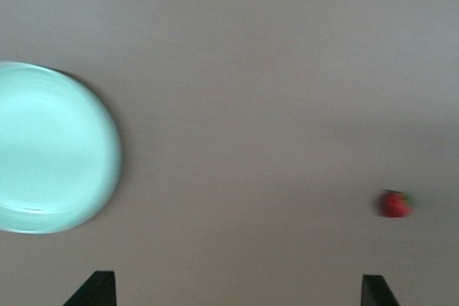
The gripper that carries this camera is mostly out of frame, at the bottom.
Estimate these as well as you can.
For alignment with the mint-green plate near column 22, row 147, the direction of travel is left.
The gripper's remaining advance to be level with the mint-green plate near column 22, row 147 is 32.8cm.
For pointing at the mint-green plate near column 22, row 147, the required shift in the wrist image is up.
